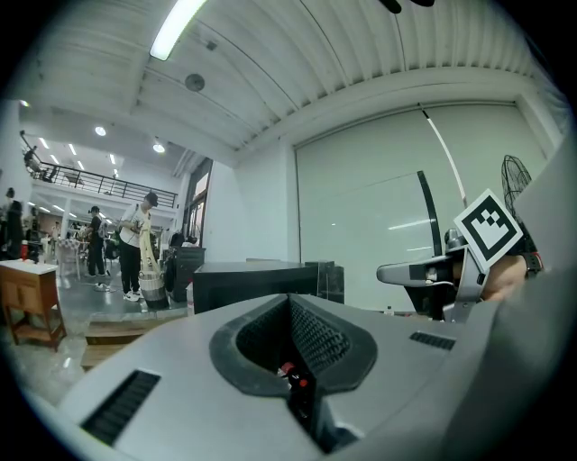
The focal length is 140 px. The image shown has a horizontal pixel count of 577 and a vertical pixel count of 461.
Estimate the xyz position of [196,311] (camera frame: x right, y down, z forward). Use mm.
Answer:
(-225, 208, 270)

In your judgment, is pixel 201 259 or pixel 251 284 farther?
pixel 201 259

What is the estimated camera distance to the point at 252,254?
6.134 ft

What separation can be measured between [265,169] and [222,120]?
43.61 inches

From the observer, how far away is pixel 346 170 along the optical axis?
1.532m

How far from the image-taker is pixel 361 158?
144.2cm

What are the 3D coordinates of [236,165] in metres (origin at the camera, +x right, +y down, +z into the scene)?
(-1.058, -1.296, 2.581)

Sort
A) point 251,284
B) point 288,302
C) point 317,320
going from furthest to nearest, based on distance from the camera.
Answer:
point 251,284, point 288,302, point 317,320

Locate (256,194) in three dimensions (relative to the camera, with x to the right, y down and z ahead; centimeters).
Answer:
(-48.2, -52.0, 203.6)

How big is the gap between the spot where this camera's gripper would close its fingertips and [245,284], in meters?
0.284

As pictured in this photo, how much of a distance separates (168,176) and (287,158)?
23.095 feet

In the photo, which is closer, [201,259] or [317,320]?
[317,320]

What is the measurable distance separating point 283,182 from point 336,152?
32.64 inches

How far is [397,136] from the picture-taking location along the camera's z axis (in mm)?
1205

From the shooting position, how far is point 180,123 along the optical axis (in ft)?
4.992

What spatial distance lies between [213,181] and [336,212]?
3125 millimetres

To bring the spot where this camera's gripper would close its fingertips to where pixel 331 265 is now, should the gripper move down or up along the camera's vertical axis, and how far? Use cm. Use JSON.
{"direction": "down", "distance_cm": 7.1}

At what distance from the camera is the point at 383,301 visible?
43.84 inches

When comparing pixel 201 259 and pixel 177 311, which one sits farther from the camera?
pixel 201 259

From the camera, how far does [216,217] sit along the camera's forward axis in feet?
8.874

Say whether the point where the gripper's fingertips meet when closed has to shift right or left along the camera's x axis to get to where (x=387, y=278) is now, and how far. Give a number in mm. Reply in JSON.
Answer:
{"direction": "right", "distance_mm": 150}

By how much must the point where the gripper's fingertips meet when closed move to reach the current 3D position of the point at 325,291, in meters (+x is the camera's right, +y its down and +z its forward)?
(0.116, 0.155, 0.303)

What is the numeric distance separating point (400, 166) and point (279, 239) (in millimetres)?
1637

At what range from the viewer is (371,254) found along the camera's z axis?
125.8 centimetres

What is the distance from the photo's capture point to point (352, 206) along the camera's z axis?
1.444 m

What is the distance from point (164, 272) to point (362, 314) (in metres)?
2.202

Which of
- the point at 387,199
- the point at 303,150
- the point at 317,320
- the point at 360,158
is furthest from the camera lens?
the point at 303,150
